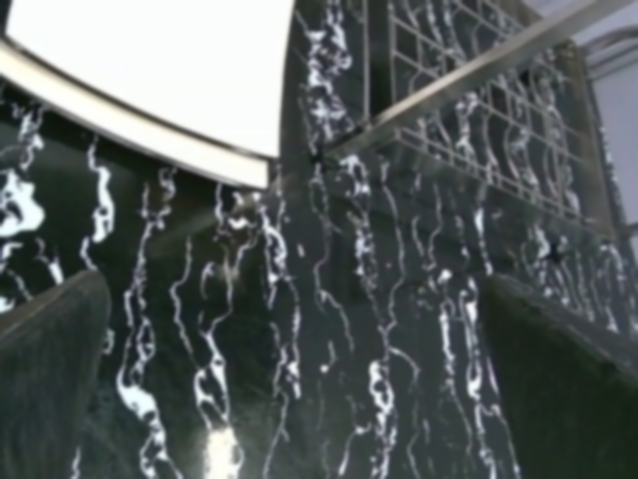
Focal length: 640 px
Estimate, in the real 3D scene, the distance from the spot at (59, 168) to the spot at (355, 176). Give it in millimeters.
276 mm
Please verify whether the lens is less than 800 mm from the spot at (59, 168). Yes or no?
Yes
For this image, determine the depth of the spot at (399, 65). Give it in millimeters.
667 mm.
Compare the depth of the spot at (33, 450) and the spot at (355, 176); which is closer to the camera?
The spot at (33, 450) is in front.
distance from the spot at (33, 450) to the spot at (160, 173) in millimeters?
roughly 367 mm
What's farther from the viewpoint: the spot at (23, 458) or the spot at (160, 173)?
It's the spot at (160, 173).
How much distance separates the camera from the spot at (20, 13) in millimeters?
Roughly 377 mm from the viewpoint.
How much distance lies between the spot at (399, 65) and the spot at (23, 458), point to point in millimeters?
I'd say 621 mm.
